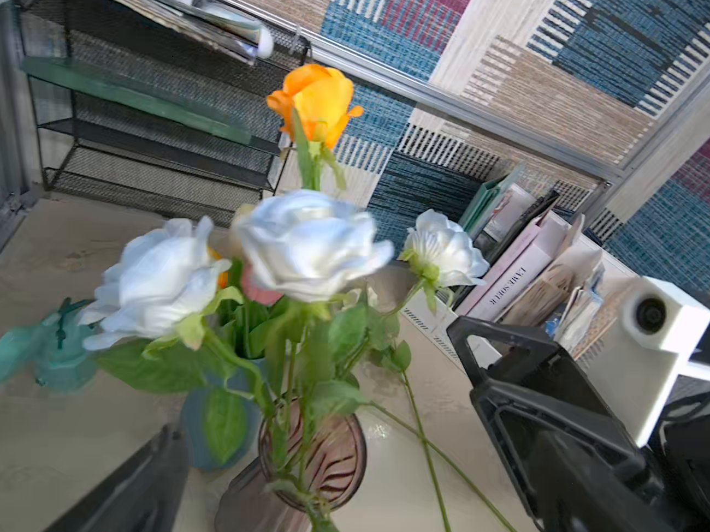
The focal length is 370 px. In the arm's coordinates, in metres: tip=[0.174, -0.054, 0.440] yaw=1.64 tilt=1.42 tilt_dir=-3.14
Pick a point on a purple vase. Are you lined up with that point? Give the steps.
Purple vase: at (262, 525)
Where the gripper would land if lowered straight down: below the picture
Offset right in the picture ≈ 0.035 m
Offset up in the picture ≈ 0.083 m
Picture right, in the arm's axes = (cos(yaw), sin(yaw)) = (cos(1.64), sin(1.64)) = (-0.069, 0.998)
Picture up, in the arm's axes = (-sin(yaw), cos(yaw)) = (-0.998, -0.069)
Move = offset right · picture right + offset up · picture up = 0.035 · (-0.069, 0.998) + 0.083 · (-0.998, -0.069) = (-0.085, 0.029) m
Target = tip + move = (0.174, -0.054) + (-0.085, 0.029) = (0.089, -0.025) m
Length of the move = √((-0.085)² + 0.029²) = 0.090 m
Lined up (within 0.02 m)? 0.090 ≥ 0.02, so no
